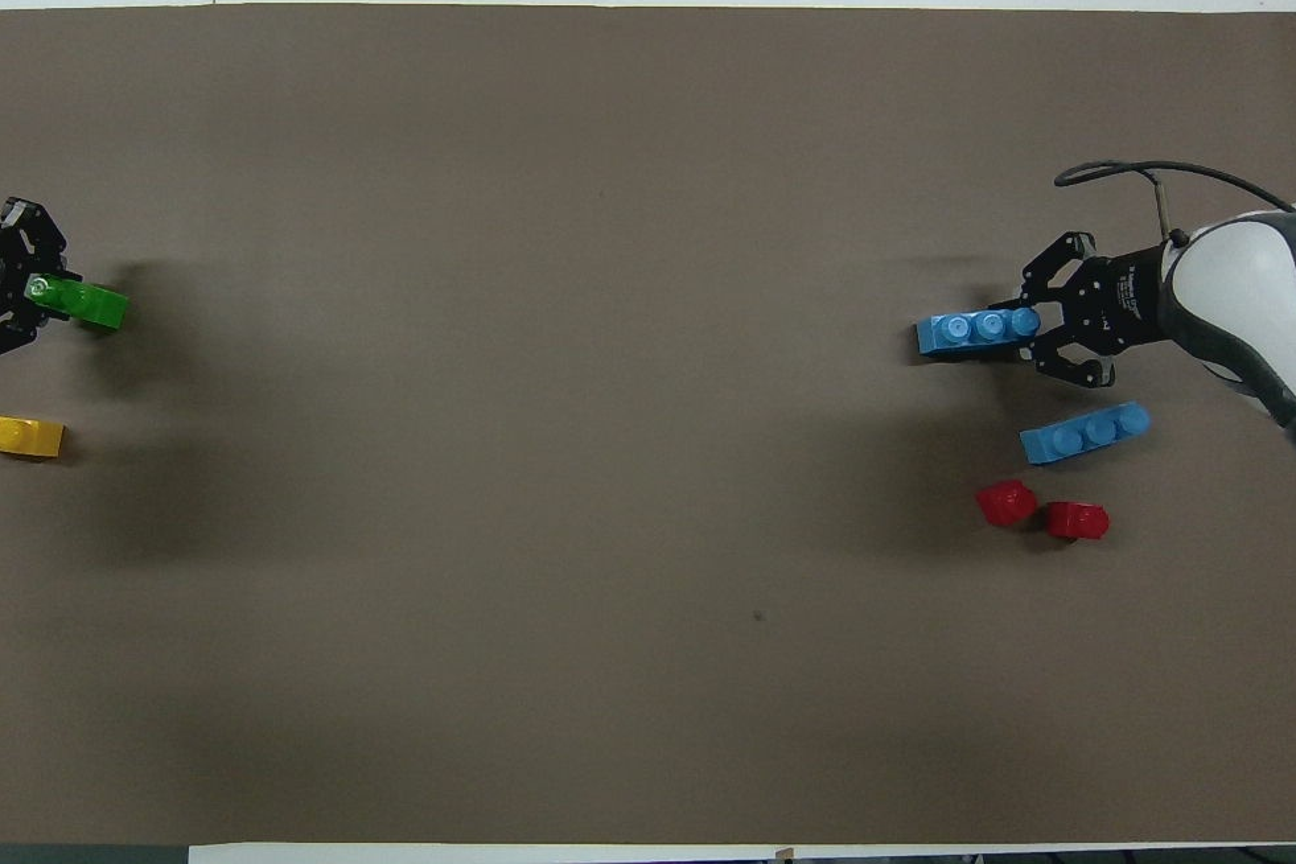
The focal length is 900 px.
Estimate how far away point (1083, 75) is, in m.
0.891
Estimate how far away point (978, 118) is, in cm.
88.6
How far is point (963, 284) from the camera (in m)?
0.872
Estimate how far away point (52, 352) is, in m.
0.854
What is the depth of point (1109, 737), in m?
0.818
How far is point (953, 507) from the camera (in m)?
0.844
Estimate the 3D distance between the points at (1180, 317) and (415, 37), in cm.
70.0
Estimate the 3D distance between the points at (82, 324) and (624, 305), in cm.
51.1
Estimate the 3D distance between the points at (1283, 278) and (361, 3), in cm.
79.5
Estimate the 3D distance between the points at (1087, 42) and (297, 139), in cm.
78.4
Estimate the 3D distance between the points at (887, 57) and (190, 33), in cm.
68.9
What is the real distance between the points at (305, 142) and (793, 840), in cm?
79.8
